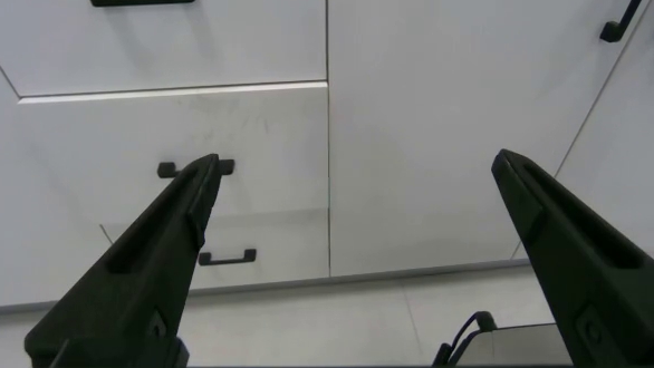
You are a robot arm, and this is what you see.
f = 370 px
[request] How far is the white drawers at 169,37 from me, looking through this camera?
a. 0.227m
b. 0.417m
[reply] b
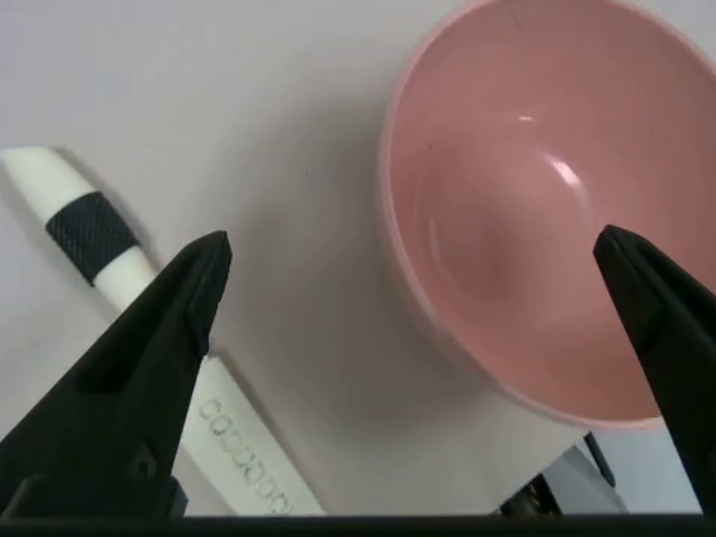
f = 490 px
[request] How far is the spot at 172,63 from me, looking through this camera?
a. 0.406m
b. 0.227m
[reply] b
